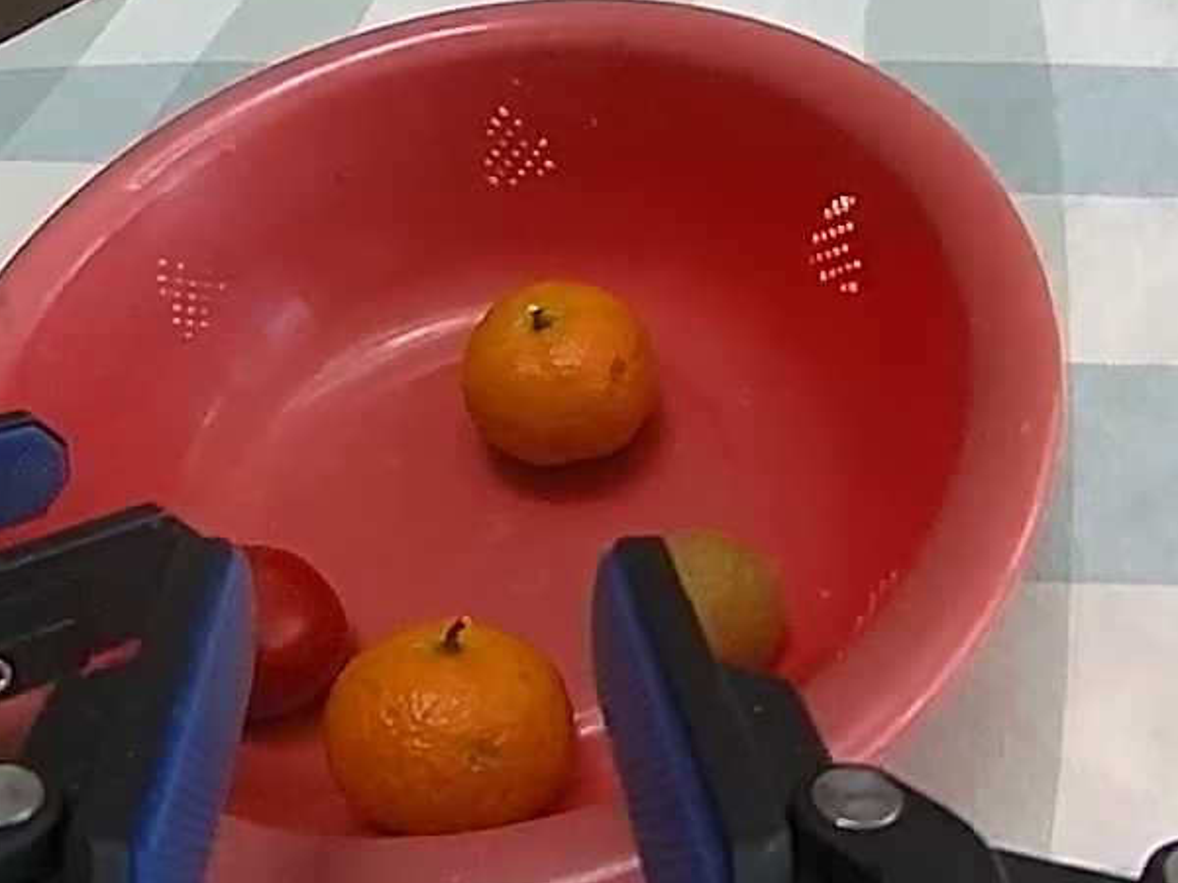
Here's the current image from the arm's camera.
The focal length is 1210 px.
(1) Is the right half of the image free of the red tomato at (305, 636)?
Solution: Yes
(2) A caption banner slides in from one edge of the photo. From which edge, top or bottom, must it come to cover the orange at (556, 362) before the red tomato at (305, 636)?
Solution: Top
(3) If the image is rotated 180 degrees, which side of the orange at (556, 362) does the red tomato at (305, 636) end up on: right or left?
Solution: Right
